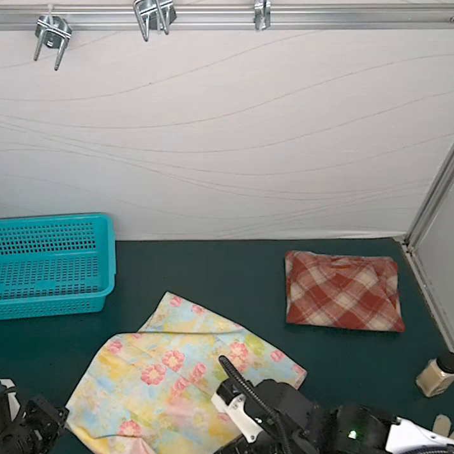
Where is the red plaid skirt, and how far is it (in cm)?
(345, 290), 110.3 cm
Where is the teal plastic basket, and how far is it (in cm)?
(59, 265), 118.8 cm
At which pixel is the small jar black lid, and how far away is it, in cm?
(441, 372), 90.3 cm
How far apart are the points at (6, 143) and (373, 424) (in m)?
0.917
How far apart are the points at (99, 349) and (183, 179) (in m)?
0.460
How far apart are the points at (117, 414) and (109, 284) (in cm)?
27.9
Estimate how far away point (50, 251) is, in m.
1.195
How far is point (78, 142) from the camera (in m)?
1.038
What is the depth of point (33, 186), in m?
1.133
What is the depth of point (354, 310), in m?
1.067
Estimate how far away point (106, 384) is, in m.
0.938
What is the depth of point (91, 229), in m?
1.170
